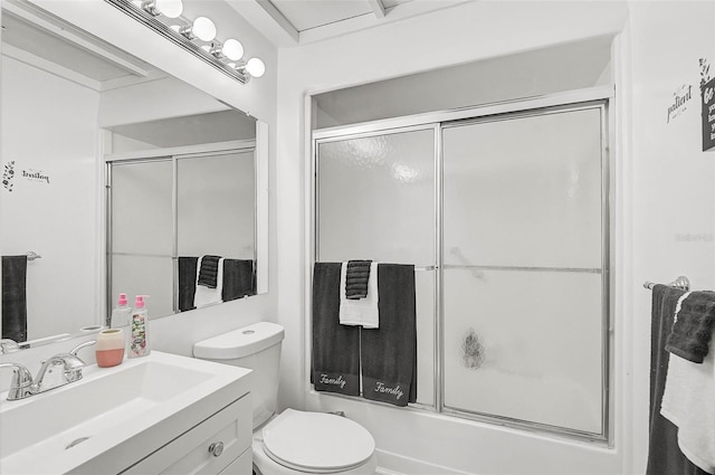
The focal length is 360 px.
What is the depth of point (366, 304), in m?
1.896
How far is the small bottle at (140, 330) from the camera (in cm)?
126.9
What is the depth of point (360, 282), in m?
1.901
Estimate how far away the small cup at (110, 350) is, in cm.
115.9
